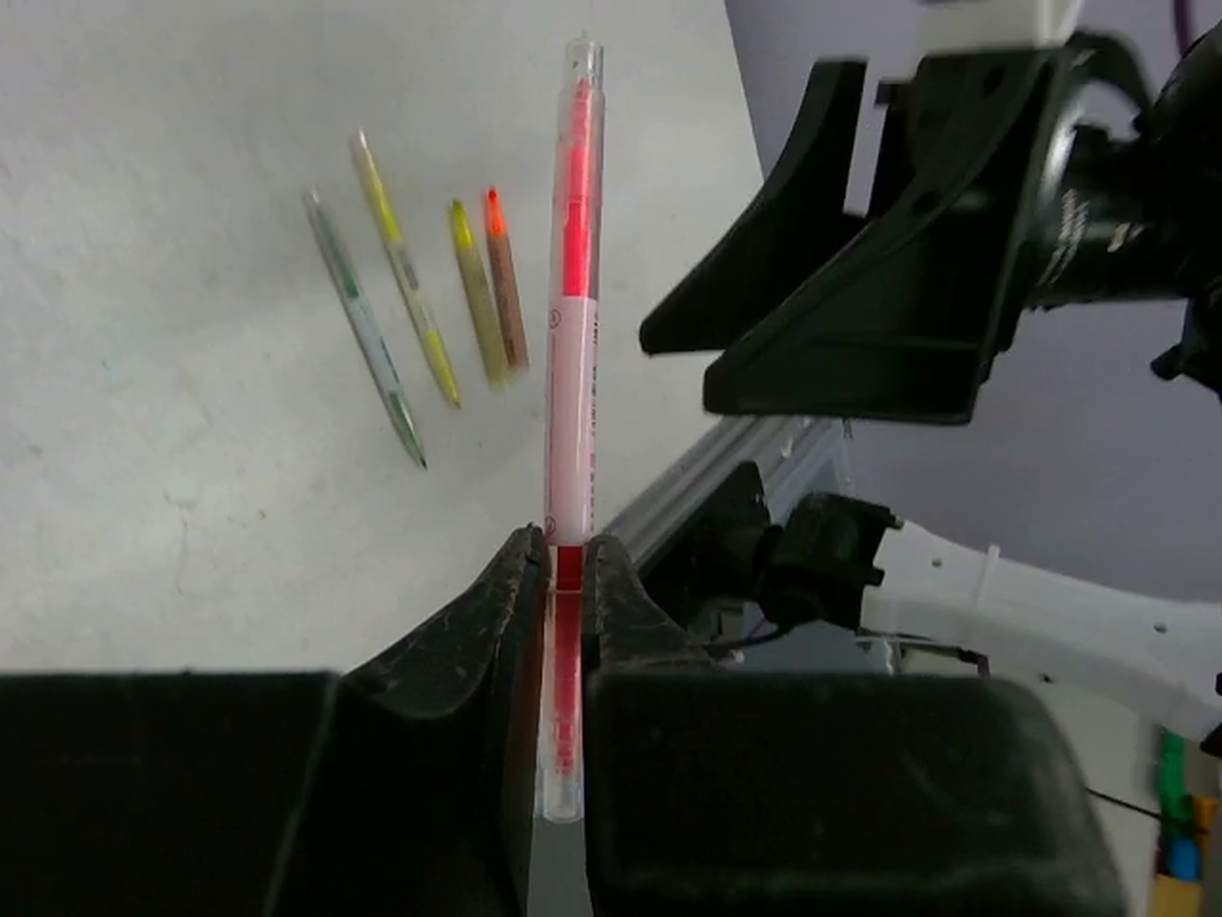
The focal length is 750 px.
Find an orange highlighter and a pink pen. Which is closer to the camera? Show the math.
Orange highlighter: at (493, 218), depth ≈ 42.7 cm
Pink pen: at (579, 144), depth ≈ 13.8 cm
Compare the depths: 13.8 < 42.7
Closer: pink pen
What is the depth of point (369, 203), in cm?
37.1
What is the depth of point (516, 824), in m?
0.09
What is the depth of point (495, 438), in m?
0.44
